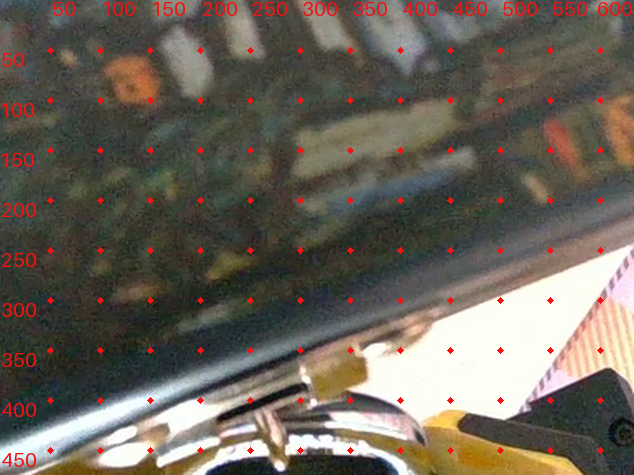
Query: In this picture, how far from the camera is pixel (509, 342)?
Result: Roughly 52.0 centimetres.
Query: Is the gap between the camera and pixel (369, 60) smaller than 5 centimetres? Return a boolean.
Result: false
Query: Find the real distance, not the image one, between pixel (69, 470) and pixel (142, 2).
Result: They're about 5.2 centimetres apart.
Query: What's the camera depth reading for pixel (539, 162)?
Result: Roughly 5.8 centimetres.
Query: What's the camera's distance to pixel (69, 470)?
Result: Close to 7.3 centimetres.
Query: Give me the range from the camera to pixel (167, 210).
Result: Maybe 5.6 centimetres.
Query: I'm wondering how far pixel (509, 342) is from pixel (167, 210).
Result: Roughly 50.0 centimetres.
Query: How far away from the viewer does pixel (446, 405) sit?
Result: Pixel (446, 405) sits about 50.1 centimetres away.
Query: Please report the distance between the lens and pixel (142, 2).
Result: About 6.2 centimetres.
